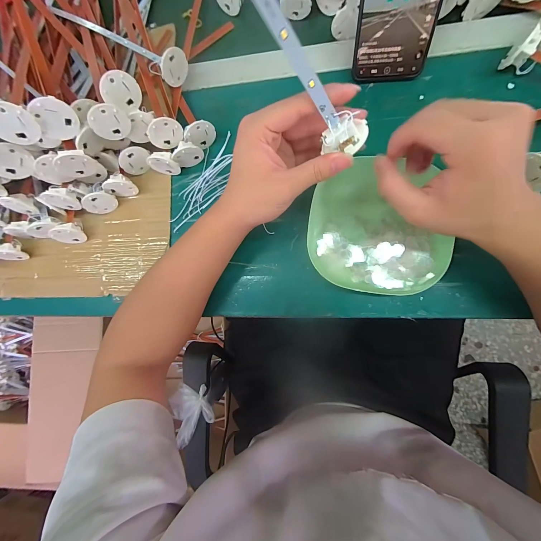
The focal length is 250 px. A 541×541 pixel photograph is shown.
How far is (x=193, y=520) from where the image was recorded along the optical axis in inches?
7.06

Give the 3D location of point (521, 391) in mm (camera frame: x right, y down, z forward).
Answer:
(382, 184, 386)

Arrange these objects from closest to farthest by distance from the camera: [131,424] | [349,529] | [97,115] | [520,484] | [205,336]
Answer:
[349,529], [131,424], [97,115], [520,484], [205,336]

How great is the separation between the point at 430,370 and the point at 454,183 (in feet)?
1.34

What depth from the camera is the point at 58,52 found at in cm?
33.2

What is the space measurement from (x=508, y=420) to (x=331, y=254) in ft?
1.29

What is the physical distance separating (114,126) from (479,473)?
0.52 metres

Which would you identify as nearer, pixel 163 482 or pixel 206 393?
pixel 163 482

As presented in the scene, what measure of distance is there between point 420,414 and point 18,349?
4.078ft

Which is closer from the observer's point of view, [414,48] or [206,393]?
[414,48]

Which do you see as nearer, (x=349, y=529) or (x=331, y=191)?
(x=349, y=529)

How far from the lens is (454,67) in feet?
0.95

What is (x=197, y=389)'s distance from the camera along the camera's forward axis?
455 mm

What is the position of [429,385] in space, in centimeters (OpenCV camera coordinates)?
(28.2, 20.3, 45.0)

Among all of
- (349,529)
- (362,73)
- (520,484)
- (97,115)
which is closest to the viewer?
(349,529)

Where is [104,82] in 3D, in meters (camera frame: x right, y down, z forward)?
(-0.168, -0.190, 0.257)

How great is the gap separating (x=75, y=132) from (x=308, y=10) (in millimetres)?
316

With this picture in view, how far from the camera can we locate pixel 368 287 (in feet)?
0.91

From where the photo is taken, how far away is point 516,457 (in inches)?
14.66

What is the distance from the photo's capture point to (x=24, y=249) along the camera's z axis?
347 mm

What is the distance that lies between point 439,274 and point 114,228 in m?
0.39

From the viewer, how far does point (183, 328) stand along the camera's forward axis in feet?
0.92

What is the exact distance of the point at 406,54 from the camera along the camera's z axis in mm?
278
